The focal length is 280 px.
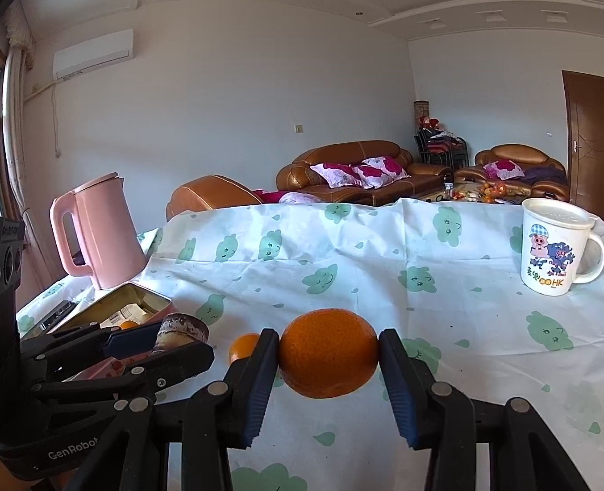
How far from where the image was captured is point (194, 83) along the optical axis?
2.173m

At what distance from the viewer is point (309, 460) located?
0.432 feet

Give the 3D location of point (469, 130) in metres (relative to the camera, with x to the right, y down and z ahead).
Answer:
(2.551, -1.865, 3.432)

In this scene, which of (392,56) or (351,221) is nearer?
(351,221)

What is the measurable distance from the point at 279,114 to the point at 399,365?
3075mm

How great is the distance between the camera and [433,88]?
365.7 cm

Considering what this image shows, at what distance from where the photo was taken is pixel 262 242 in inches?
18.23

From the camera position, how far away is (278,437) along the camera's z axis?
152mm

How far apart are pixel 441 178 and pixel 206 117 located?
2.786m

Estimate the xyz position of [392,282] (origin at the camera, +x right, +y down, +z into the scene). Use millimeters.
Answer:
(103, 42, 301)

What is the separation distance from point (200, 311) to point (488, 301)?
0.337m

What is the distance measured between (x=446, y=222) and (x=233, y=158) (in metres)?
2.551

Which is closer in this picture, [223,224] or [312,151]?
[223,224]

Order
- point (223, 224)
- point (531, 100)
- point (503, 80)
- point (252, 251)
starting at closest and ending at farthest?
point (252, 251), point (223, 224), point (531, 100), point (503, 80)

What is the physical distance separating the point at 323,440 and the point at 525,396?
151mm

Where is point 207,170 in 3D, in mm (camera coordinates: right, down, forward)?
(-913, -724, 2470)

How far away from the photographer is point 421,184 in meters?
2.798

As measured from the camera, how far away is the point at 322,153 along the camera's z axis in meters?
2.911

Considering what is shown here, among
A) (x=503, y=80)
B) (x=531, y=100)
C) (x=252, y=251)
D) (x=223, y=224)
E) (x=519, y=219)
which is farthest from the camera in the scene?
(x=503, y=80)

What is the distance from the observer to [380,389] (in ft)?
0.570

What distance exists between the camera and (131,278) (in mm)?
477

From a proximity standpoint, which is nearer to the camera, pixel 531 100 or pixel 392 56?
pixel 531 100

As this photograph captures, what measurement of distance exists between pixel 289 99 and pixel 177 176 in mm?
1486
